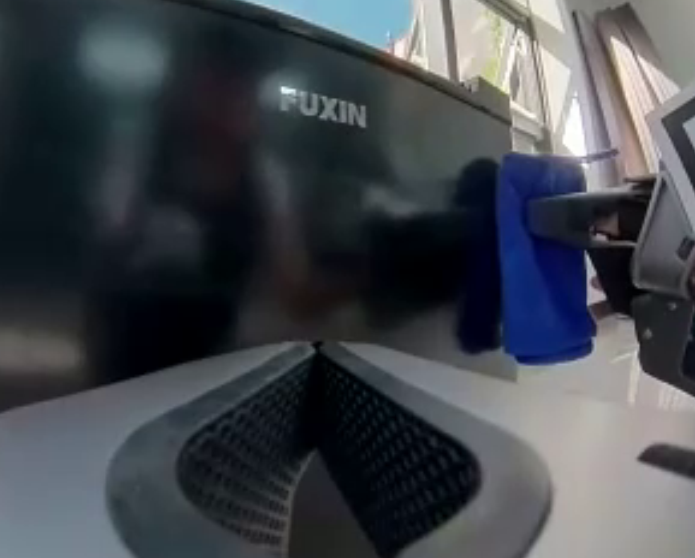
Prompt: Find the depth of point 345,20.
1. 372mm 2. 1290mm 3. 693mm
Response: 2. 1290mm

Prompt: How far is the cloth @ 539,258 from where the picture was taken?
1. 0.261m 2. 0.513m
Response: 1. 0.261m

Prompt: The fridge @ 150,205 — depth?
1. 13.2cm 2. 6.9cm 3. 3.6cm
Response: 1. 13.2cm

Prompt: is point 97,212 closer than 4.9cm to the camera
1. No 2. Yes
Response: 1. No

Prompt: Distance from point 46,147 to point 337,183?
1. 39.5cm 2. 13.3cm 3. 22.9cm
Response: 2. 13.3cm

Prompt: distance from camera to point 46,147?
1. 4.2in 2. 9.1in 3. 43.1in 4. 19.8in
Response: 1. 4.2in

